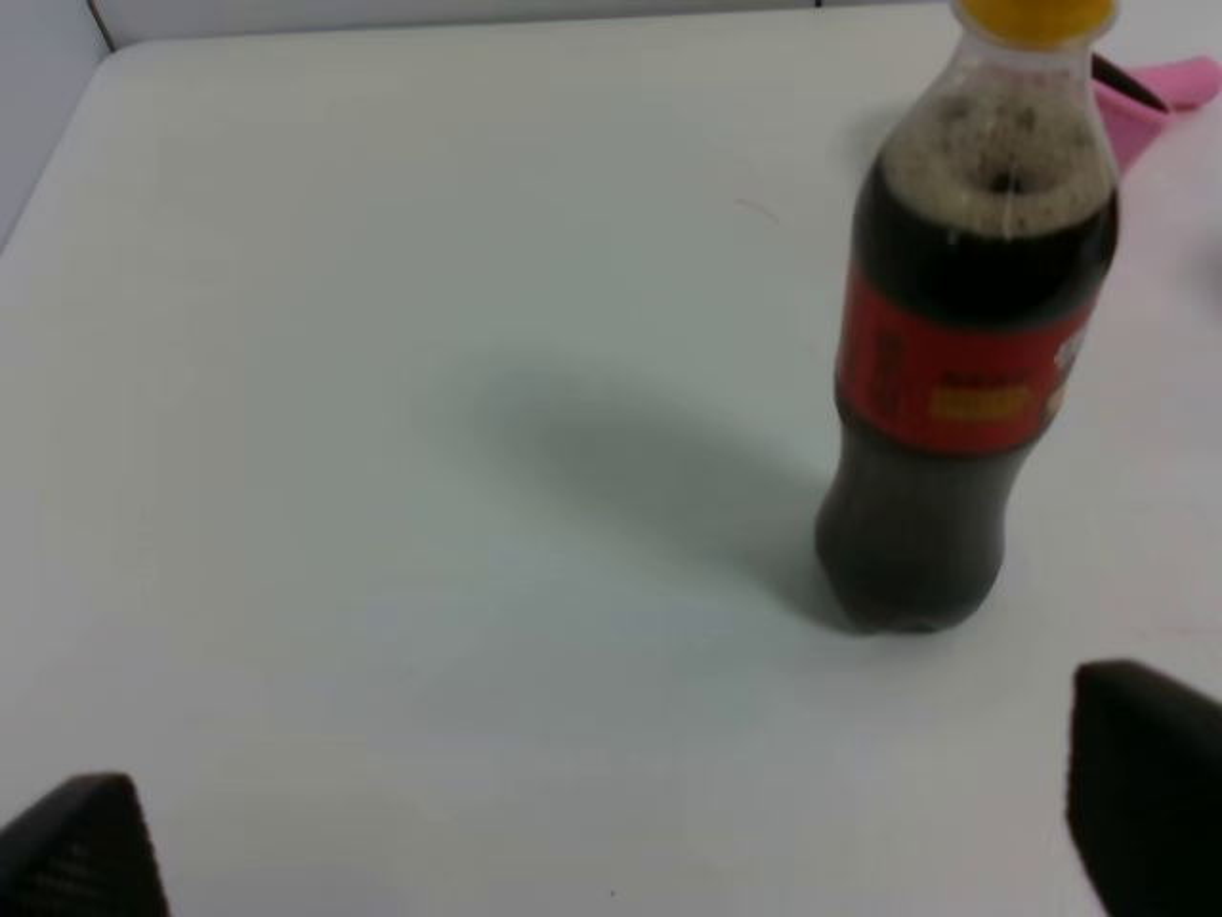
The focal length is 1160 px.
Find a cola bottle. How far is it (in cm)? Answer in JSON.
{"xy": [974, 325], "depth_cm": 27.2}
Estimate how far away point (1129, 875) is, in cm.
10.7
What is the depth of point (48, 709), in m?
0.39
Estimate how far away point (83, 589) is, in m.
0.42
